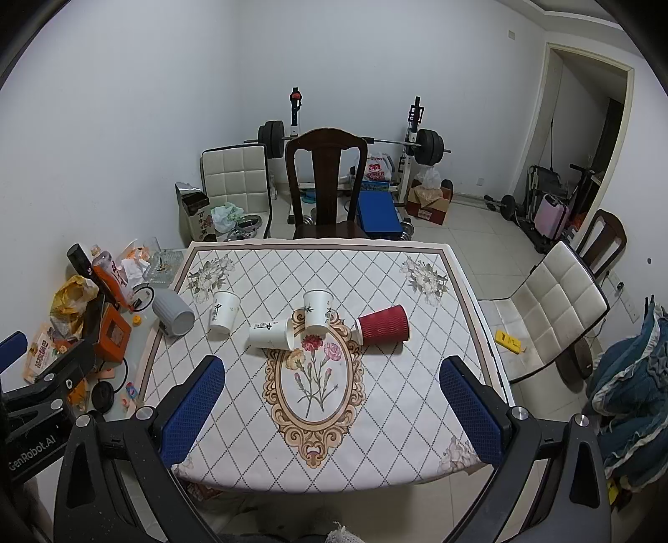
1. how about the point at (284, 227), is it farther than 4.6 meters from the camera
No.
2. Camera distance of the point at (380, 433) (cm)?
About 45.0 centimeters.
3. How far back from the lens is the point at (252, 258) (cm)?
About 77.3 centimeters.
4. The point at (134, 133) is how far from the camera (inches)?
About 25.3 inches.
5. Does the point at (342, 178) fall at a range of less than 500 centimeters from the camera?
Yes.
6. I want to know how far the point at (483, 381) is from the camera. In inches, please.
About 20.4 inches.
